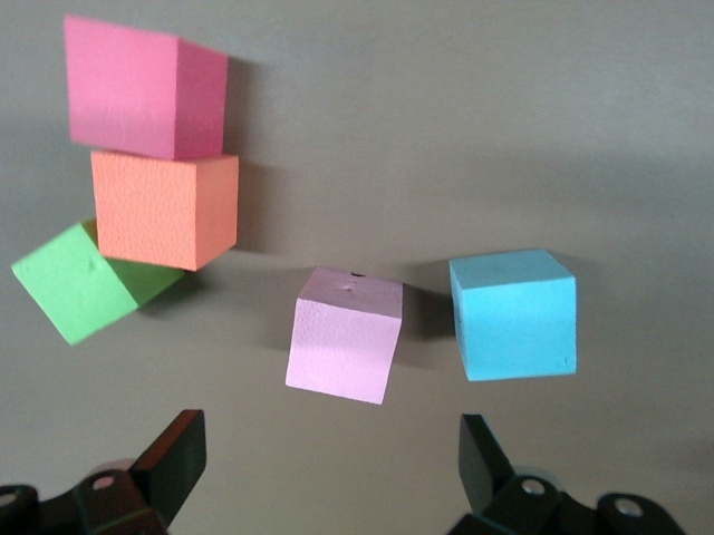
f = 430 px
1. Does the end effector need a leftward or rightward shift to align with the red block at x=143, y=86?
1) left
2) right
1) left
2. Is moving up or moving down in the wrist cam view what aims the gripper at the pink block at x=344, y=334?
1) down
2) up
2) up
3. From the wrist camera view, how far is the green cube at x=78, y=280 from the fingertips?
1) 14 inches
2) 8 inches
3) 4 inches
4) 25 inches
2) 8 inches
4. Let me know if the orange block at x=165, y=210 or the light blue block at x=514, y=313 is nearer to the fingertips.
1) the orange block
2) the light blue block
2) the light blue block
5. Forward gap along the approach axis between gripper tips and the red block at x=143, y=86?
1) 4 inches
2) 1 inch
3) 3 inches
4) 2 inches
3) 3 inches
6. Would the gripper still be short of the pink block at x=344, y=334 after advancing 2 inches in the direction it points?
1) No
2) Yes
2) Yes
